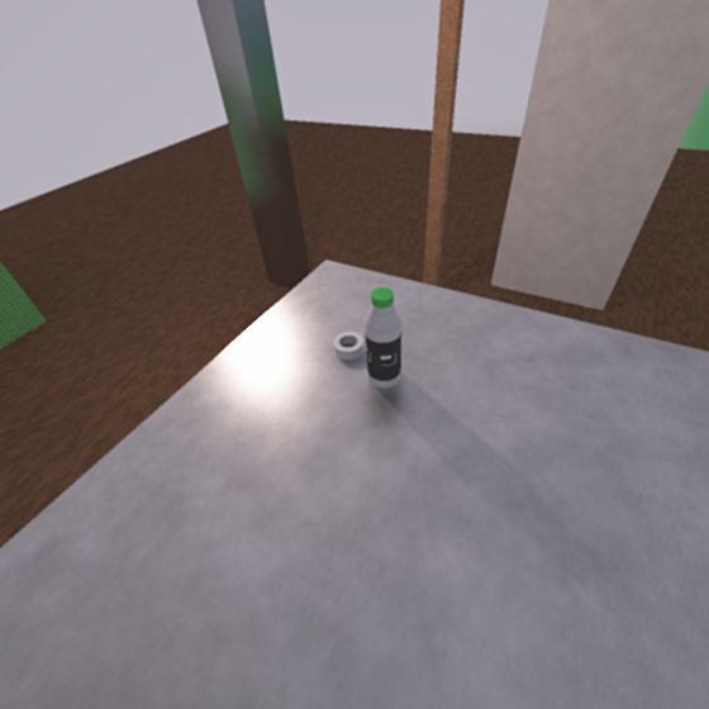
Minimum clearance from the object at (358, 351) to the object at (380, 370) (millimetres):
34
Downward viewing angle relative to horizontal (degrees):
43
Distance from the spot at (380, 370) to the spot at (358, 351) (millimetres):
84
